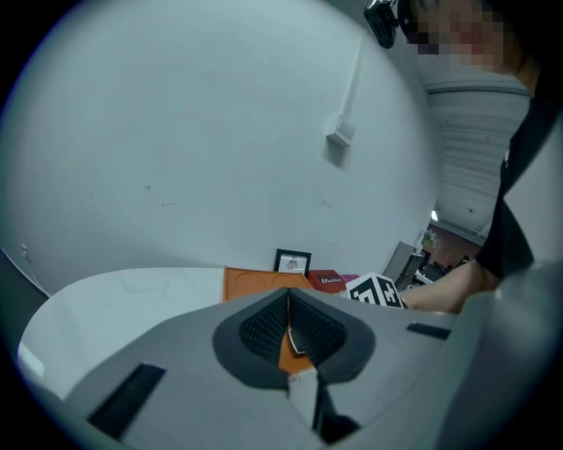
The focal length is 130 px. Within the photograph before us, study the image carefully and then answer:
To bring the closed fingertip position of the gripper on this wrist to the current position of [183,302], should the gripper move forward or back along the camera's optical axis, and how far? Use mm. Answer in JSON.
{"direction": "forward", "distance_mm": 141}

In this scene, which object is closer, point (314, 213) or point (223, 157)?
point (223, 157)

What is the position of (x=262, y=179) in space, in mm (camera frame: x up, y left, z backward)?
(135, 61, -384)

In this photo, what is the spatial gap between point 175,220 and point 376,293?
0.50m

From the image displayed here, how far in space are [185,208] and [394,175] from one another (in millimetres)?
994

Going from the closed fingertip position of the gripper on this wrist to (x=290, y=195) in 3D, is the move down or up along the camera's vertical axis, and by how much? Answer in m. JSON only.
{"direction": "up", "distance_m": 0.150}

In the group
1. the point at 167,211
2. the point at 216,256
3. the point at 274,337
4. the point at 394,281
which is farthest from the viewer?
the point at 394,281

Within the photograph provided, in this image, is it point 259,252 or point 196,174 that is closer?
point 196,174

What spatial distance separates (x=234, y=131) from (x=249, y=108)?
8.1 cm

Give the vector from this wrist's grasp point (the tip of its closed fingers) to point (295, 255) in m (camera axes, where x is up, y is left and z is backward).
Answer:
(-0.067, -0.040, -0.400)

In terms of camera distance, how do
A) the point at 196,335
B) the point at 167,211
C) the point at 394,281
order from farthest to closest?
the point at 394,281 > the point at 167,211 > the point at 196,335

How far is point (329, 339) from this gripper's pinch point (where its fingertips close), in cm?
5.7

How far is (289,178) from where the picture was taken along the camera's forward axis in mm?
413

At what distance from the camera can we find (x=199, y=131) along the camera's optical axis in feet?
0.91

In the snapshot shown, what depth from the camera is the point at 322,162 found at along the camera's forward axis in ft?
1.42

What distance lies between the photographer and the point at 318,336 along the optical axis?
0.212ft

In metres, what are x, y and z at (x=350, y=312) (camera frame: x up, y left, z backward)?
(-0.048, -0.037, -0.060)

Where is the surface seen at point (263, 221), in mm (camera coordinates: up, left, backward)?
(9, 63, -431)

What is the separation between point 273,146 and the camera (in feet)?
1.18

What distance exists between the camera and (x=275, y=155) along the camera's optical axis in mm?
372

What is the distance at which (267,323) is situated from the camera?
7.2 cm

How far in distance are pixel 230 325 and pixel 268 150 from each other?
1.338ft

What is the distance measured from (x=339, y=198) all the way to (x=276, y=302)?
1.673 ft

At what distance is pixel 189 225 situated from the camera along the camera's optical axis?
350 mm

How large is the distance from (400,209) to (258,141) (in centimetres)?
99.5

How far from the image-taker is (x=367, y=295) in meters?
0.17

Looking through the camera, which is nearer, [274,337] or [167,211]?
[274,337]
